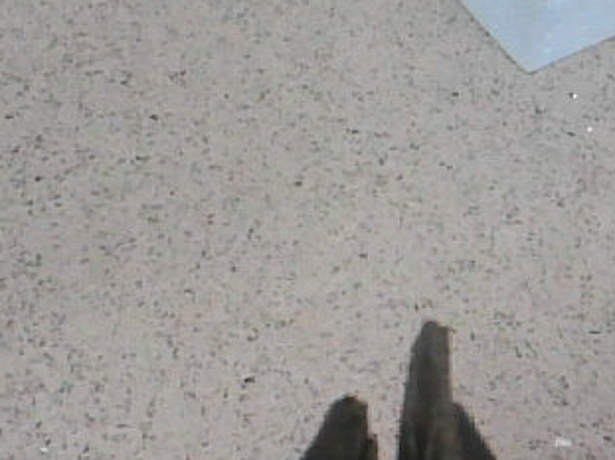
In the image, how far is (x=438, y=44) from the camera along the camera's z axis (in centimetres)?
40.6

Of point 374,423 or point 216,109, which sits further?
point 216,109

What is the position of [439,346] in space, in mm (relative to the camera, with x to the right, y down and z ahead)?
(17, 15, 121)

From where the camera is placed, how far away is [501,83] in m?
0.391

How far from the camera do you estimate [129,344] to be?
32.6cm

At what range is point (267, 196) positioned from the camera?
36.1 centimetres

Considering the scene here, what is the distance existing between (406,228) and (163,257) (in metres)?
0.087

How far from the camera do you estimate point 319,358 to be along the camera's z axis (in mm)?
320

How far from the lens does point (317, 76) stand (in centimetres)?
39.7

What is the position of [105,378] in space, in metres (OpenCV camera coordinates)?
(-0.064, 0.048, 0.319)

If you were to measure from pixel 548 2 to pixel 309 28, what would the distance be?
0.103 meters

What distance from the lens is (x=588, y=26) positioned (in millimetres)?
390

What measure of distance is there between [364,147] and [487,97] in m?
0.056

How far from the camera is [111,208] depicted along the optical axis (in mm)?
359

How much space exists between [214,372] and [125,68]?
0.145 m

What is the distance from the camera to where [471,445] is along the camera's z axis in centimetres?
9.7

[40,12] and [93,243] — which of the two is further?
[40,12]

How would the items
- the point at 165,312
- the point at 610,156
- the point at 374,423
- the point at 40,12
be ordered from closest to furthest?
1. the point at 374,423
2. the point at 165,312
3. the point at 610,156
4. the point at 40,12

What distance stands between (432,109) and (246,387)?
0.457 feet

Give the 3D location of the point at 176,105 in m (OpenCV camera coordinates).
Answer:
(-0.051, -0.049, 0.389)

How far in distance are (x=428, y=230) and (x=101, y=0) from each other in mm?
179

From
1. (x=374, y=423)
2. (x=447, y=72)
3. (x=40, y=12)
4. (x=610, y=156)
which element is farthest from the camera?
(x=40, y=12)

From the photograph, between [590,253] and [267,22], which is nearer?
[590,253]
